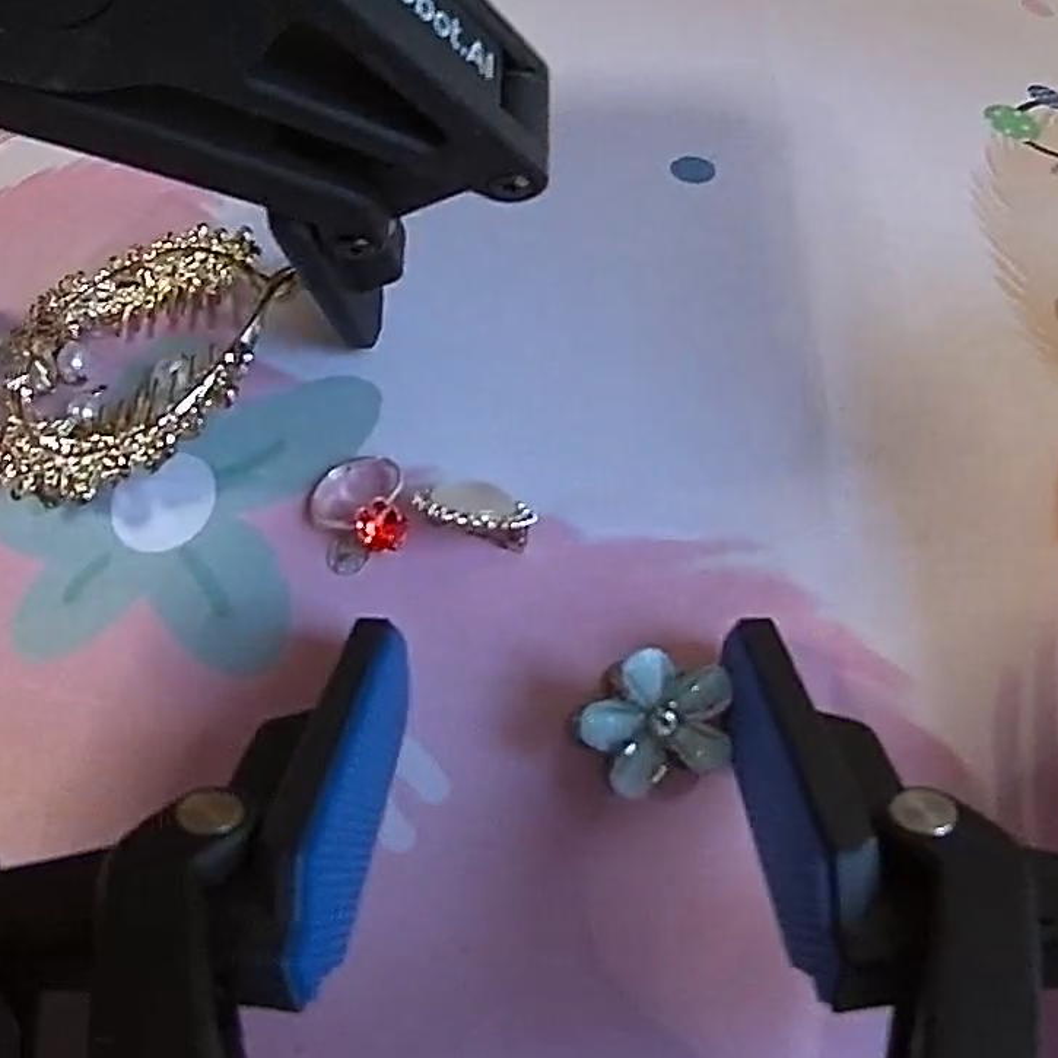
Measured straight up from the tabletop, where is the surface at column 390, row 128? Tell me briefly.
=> It's 2.5 in up.
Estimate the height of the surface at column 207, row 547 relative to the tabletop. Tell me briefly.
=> Its height is 0.0 in.
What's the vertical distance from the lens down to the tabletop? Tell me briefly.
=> It's 5.0 in up.
